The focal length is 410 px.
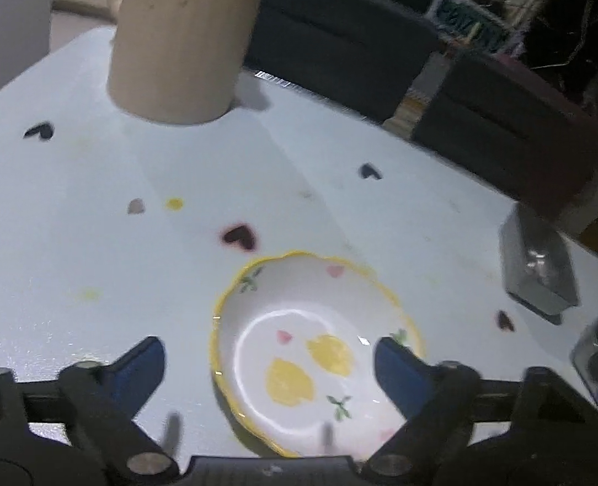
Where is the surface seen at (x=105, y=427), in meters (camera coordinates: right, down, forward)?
(-0.037, 0.036, 0.067)

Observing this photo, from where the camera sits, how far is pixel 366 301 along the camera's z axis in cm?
30.8

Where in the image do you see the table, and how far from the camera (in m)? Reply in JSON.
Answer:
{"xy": [23, 231], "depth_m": 0.271}

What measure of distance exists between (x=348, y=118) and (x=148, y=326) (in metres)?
0.392

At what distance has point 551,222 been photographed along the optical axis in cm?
203.1

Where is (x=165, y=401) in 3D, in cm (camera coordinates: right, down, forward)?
(-8.4, 10.2, 24.1)

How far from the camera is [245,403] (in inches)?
10.02

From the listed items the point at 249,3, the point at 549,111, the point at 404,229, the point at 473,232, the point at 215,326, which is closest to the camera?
the point at 215,326

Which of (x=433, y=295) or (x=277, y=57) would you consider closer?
(x=433, y=295)

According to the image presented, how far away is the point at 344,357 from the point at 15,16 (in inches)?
39.24

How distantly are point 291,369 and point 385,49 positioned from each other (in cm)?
74.9

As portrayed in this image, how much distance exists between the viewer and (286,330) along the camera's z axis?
29.4 centimetres

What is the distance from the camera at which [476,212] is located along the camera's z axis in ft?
1.692

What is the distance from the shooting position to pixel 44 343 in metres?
0.230

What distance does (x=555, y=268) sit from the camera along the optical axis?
0.467m

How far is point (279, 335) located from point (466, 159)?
81.2 centimetres

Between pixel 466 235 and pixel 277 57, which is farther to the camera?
pixel 277 57

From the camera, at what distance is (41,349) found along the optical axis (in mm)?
227
